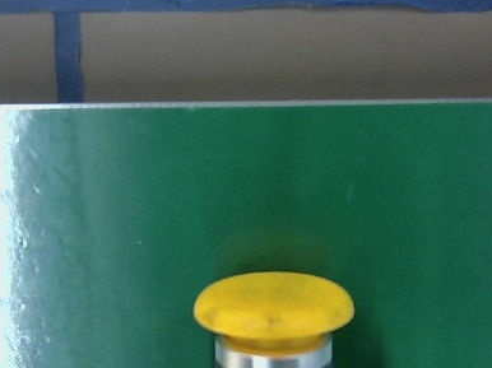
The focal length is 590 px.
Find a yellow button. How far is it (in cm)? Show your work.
Location: (267, 312)
Edges: (194, 313), (353, 313)
Size in pixels = 353 - 194 = 159 px
Actual size ~ 4.1 cm
Distance from the camera = focal length * actual size / size in pixels = 590 * 4.1 / 159 = 15.2 cm
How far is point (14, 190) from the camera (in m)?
0.162
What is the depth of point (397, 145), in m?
0.160
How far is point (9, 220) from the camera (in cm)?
16.3
